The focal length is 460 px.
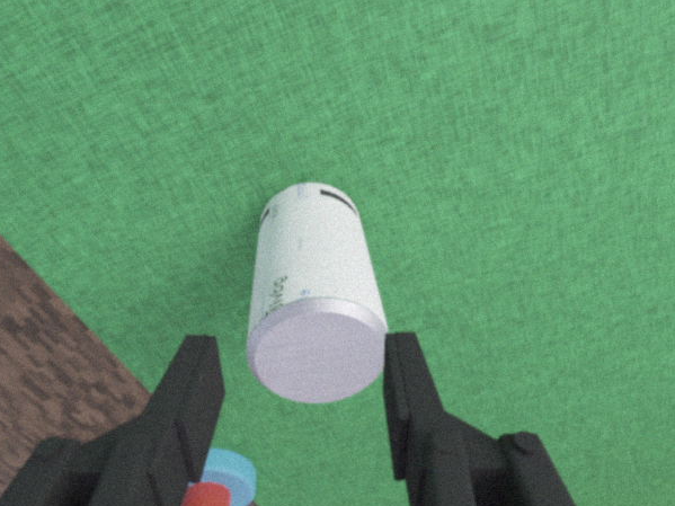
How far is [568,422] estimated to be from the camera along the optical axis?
1.499ft

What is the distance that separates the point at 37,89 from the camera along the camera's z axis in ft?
0.81

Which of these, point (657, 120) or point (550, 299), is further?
point (550, 299)

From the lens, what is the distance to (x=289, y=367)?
8.14 inches

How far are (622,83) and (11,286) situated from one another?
1421 mm

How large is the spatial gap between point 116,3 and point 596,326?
1.338 ft

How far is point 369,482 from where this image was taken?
48.8 cm

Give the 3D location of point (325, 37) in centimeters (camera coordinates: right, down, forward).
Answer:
(-0.7, -11.5, 24.4)

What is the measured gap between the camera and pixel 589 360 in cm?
40.8

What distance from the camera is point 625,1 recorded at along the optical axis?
0.25 metres

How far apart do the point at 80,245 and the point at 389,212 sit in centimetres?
20.6

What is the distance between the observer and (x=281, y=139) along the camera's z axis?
0.27 metres

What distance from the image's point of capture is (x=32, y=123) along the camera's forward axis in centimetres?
25.6

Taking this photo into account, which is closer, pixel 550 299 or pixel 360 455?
pixel 550 299

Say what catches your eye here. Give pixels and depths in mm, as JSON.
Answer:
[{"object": "can", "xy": [314, 299], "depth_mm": 191}]

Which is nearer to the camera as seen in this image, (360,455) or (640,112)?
(640,112)

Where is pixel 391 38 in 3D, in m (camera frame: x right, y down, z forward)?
(0.029, -0.116, 0.248)

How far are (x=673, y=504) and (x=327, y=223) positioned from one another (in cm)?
62.4
